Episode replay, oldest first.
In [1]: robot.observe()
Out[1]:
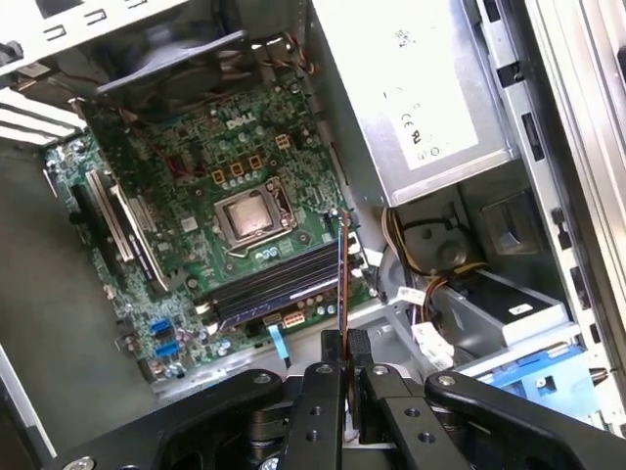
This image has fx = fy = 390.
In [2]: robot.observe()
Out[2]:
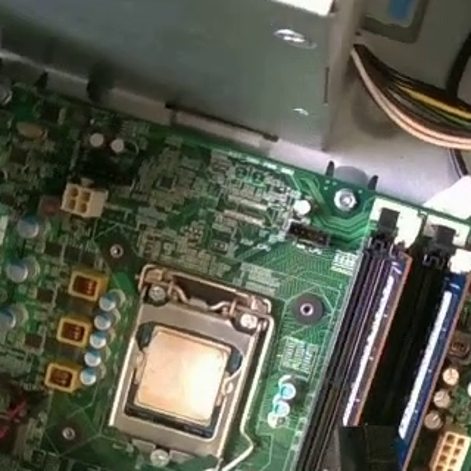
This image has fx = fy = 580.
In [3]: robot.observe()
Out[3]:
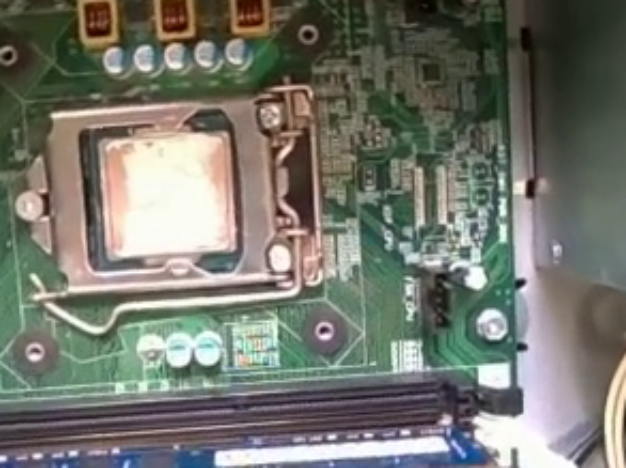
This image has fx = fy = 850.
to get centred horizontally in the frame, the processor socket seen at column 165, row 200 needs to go right.
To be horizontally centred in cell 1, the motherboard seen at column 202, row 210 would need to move right.
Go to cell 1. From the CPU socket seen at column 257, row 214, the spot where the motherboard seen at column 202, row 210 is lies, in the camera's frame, 52 mm left, 4 mm up and 3 mm forward.
